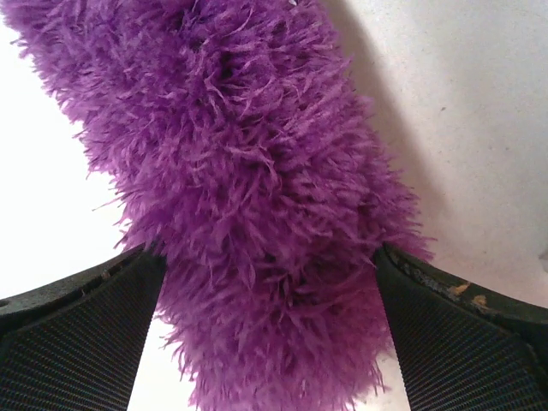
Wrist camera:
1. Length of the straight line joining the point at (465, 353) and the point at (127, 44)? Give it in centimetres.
16.9
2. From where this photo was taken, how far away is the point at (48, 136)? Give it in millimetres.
211
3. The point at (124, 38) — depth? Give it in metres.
0.150
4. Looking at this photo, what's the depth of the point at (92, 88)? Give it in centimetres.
16.3
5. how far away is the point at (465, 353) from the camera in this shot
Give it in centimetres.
8.0
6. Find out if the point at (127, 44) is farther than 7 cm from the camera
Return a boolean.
True
